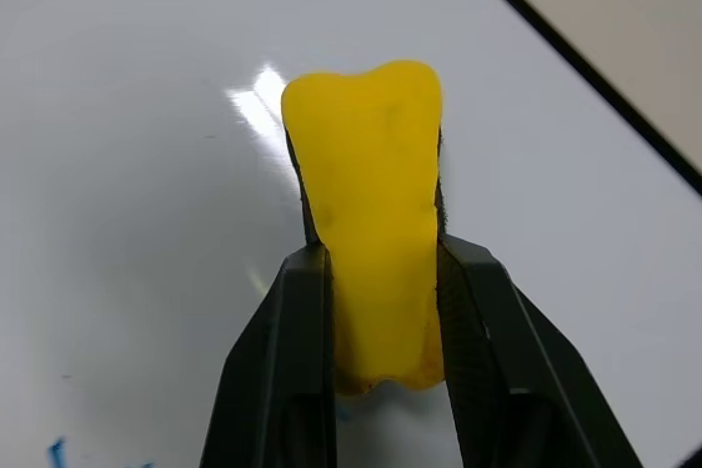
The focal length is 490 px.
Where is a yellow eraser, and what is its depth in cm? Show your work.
Pixel: (362, 131)
Edges: (358, 76), (404, 384)
Apparent span = sqrt((404 - 358)^2 + (384 - 76)^2) = 311 px
Actual span: about 6.2 cm
Depth = focal length * actual span / apparent span = 490 * 6.2 / 311 = 9.8 cm
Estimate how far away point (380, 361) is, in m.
0.09
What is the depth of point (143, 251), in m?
0.13
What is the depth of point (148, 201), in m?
0.13
